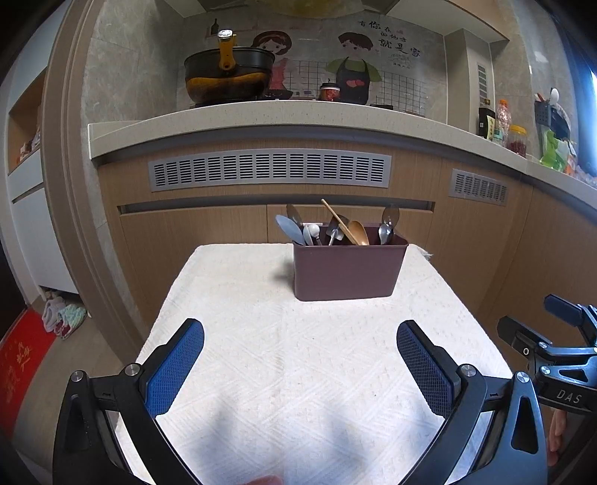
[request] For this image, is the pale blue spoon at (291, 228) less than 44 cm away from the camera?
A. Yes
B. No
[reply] A
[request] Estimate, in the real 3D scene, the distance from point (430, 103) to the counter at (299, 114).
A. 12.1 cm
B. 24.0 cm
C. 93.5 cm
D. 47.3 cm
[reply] C
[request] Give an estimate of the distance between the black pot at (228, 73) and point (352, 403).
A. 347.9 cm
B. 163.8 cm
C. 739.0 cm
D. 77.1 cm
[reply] D
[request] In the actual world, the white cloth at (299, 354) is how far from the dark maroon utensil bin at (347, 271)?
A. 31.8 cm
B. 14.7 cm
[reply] B
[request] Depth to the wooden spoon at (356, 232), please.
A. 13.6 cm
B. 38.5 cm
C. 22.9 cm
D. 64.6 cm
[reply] B
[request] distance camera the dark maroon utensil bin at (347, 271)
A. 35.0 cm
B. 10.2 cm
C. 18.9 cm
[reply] A
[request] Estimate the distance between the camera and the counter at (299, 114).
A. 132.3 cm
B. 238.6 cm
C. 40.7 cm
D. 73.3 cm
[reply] C
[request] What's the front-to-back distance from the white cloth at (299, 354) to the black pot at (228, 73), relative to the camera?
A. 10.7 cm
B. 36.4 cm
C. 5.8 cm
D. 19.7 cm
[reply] D
